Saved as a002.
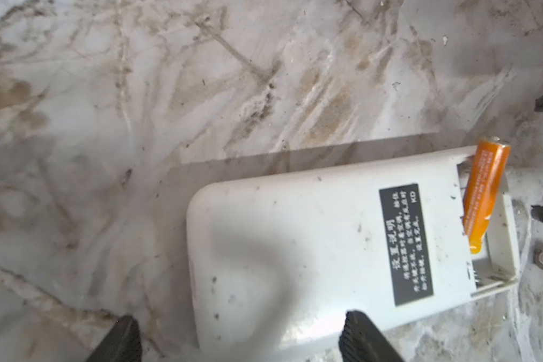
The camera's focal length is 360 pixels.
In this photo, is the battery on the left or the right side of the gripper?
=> right
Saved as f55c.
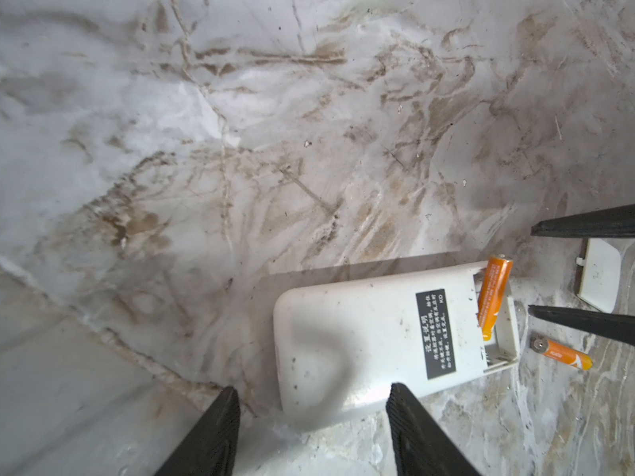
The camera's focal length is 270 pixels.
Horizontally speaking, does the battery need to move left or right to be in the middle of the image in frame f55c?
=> left
